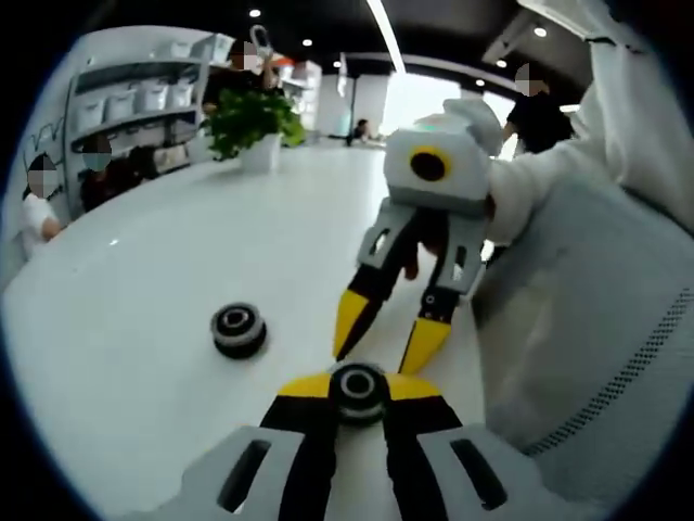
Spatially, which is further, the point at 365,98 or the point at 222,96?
the point at 365,98

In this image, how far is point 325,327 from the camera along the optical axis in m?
0.18

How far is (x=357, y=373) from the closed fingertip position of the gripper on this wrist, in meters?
0.01

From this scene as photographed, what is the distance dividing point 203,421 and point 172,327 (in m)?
0.10

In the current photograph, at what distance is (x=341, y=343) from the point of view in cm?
14.7

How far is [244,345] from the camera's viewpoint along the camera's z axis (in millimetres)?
137

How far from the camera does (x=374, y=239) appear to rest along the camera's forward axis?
17.0cm

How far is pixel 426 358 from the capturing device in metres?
0.12

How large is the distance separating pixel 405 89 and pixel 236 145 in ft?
15.84

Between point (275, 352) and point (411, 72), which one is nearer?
point (275, 352)

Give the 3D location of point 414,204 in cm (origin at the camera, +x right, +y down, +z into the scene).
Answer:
(4.5, -4.6, 16.5)

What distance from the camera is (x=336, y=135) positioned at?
5.700 feet

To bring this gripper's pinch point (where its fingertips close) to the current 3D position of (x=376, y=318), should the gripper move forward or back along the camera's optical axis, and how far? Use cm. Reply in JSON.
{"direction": "forward", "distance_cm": 7.8}

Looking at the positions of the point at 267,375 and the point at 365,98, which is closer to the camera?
the point at 267,375

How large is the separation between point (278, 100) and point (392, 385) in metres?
0.79

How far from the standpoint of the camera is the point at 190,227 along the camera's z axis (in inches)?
12.14

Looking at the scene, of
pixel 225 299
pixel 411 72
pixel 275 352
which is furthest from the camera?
pixel 411 72

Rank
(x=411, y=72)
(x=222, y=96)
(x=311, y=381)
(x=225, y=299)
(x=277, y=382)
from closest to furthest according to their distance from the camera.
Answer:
1. (x=311, y=381)
2. (x=277, y=382)
3. (x=225, y=299)
4. (x=222, y=96)
5. (x=411, y=72)

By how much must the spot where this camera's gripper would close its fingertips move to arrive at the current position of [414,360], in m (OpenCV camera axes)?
(0.032, -0.002, 0.009)

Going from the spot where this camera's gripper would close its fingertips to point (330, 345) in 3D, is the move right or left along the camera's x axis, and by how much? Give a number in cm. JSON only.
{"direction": "left", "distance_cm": 2.2}

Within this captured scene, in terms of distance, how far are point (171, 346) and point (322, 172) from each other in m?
0.68

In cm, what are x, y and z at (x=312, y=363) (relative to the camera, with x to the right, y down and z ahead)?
(-2.9, 6.8, 15.0)

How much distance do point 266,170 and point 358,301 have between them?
0.70 metres

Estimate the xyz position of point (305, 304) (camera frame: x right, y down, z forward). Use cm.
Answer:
(-4.3, 3.5, 19.9)

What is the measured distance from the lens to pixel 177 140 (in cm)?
175.6

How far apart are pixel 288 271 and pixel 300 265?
17 millimetres

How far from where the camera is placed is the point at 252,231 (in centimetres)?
30.7
